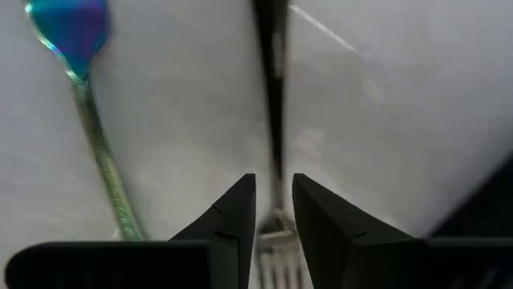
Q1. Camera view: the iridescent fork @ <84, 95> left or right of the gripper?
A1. Left.

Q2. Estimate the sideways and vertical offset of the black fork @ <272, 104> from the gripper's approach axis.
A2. 0.003 meters to the left, 0.032 meters up.

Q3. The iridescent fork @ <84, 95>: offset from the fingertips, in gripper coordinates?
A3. 0.077 meters to the left, 0.038 meters up, 0.005 meters forward.

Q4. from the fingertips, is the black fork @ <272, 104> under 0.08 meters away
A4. Yes.

